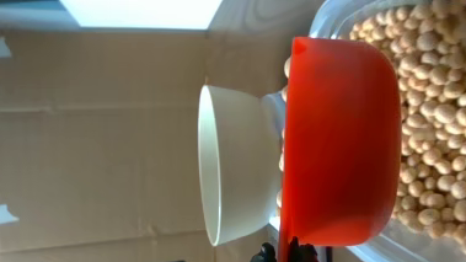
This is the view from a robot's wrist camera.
distance camera the scoop located at [342, 134]
Give it in centimeters.
10 centimeters.

How wide do my fingers need to spread to hold the scoop located at [342, 134] in centimeters?
3 centimeters.

The length of the scoop located at [342, 134] is what in centimeters?
6 centimeters.

